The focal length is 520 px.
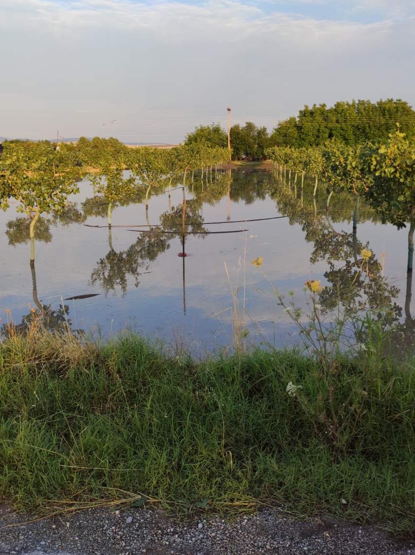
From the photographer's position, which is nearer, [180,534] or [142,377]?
[180,534]

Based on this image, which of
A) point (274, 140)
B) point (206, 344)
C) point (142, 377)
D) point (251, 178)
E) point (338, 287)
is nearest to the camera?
point (142, 377)

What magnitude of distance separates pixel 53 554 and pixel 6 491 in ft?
2.26

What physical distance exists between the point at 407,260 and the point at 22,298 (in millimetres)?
8721

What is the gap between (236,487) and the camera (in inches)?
132

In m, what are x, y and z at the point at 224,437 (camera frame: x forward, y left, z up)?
(3.71, -0.12, -1.11)

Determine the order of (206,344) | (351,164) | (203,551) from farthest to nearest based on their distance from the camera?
(351,164) → (206,344) → (203,551)

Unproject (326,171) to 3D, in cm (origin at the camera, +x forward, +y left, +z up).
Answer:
(1843, -428, 380)

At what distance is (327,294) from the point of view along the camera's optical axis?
10064mm

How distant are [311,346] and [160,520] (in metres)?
3.97

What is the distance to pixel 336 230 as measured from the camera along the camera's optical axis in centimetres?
1712

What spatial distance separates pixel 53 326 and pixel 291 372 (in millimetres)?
5204

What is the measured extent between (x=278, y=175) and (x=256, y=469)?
42.5 metres

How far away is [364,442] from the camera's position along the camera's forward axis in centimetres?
381

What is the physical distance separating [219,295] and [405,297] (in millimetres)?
3486

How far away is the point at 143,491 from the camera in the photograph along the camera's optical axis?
3383mm

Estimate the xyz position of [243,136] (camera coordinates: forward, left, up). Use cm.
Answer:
(7436, -530, 2044)

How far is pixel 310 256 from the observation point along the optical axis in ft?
44.2

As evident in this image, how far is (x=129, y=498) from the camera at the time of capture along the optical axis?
3.31 meters

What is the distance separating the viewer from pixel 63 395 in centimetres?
456

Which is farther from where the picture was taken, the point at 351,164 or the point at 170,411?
the point at 351,164

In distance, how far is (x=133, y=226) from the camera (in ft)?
62.4

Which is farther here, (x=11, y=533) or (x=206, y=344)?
(x=206, y=344)
